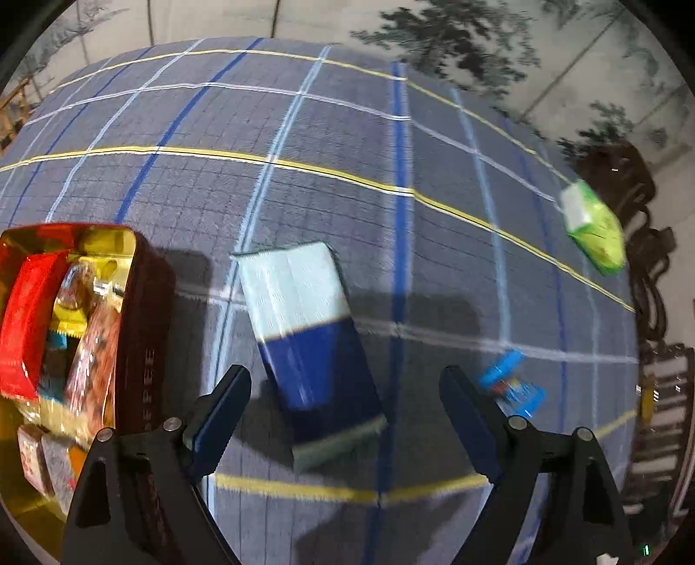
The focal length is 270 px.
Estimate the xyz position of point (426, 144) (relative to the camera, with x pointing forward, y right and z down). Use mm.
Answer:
(231, 81, -153)

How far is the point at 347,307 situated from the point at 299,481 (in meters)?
0.107

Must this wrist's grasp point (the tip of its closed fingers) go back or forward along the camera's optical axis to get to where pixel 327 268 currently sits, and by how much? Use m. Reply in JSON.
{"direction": "forward", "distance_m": 0.019}

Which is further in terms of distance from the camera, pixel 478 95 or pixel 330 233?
pixel 478 95

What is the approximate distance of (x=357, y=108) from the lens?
0.735 feet

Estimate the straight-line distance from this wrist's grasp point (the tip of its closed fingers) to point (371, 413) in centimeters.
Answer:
3.2

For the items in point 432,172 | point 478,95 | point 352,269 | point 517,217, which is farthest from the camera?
point 478,95

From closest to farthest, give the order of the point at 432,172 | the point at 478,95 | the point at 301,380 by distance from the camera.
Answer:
the point at 301,380 → the point at 432,172 → the point at 478,95

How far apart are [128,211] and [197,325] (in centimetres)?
10.8

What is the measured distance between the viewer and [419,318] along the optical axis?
0.174 m

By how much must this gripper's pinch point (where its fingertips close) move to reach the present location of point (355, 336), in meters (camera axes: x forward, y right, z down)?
(0.014, 0.006, -0.013)

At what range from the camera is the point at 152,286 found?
4.30 inches

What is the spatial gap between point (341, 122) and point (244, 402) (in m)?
0.237

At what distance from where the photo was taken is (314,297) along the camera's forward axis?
0.144 meters

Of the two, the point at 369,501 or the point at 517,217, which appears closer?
the point at 369,501

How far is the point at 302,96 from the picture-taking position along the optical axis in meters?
0.212

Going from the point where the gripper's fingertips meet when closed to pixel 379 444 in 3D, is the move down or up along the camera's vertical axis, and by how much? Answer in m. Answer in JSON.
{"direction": "down", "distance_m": 0.055}

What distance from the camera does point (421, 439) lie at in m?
0.151

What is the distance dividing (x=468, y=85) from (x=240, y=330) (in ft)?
3.384

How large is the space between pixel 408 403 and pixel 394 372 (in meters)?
0.023

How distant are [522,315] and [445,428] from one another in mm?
125

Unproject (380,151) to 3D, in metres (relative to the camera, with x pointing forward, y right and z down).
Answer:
(0.211, 0.031, -0.127)

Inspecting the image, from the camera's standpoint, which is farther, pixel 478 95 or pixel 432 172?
pixel 478 95

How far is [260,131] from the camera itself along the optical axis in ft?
0.613

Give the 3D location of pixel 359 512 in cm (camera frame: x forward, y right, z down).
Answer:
(12.8, 0.9, 13.6)

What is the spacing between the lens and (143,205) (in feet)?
0.477

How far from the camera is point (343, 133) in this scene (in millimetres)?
207
